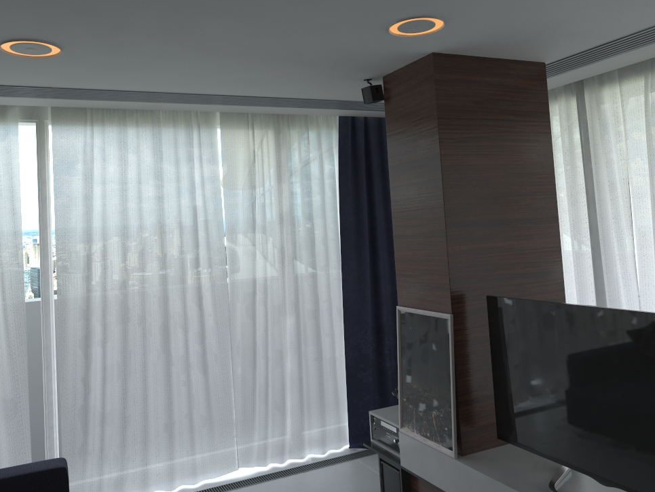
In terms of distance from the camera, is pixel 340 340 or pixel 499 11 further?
pixel 340 340

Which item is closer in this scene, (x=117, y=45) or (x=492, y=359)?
(x=117, y=45)

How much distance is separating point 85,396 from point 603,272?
11.3ft

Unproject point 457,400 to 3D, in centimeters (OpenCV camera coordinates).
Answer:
(65, 77, 309)

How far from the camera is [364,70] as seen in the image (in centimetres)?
332

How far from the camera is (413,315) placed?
133 inches

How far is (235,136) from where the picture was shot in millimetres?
4320

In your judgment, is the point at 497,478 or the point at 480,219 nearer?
the point at 497,478

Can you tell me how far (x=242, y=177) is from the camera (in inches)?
172

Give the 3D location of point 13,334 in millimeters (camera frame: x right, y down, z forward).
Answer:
(-1942, 545, 3750)

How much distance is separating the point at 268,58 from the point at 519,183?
4.98ft

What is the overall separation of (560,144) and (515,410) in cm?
216

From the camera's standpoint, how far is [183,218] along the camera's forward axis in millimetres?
4177

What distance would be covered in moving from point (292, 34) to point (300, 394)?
110 inches

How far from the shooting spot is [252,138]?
171 inches

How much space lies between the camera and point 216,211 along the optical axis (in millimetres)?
4249

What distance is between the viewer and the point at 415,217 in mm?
3301

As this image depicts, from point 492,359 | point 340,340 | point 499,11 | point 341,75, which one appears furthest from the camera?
point 340,340

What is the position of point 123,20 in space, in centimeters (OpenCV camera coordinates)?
(-82, -90, 233)

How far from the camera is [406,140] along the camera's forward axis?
3.31 meters

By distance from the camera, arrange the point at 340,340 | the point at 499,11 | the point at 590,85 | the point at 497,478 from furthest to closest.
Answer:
the point at 340,340 → the point at 590,85 → the point at 497,478 → the point at 499,11

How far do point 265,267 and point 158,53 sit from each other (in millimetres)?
1983

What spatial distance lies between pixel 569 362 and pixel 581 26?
1545 mm
